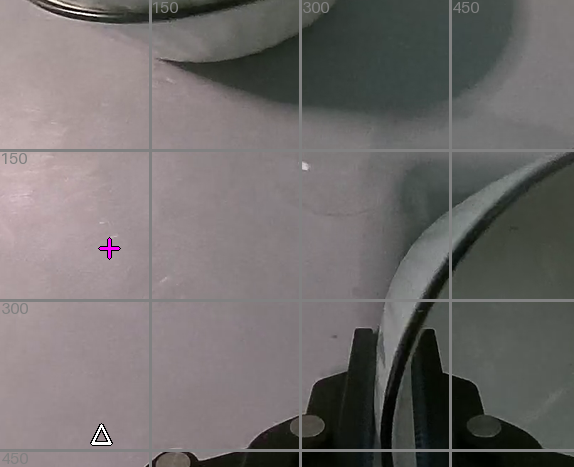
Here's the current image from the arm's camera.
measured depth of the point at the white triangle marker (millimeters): 126
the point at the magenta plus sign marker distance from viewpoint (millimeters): 125
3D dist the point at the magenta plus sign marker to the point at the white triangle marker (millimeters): 62
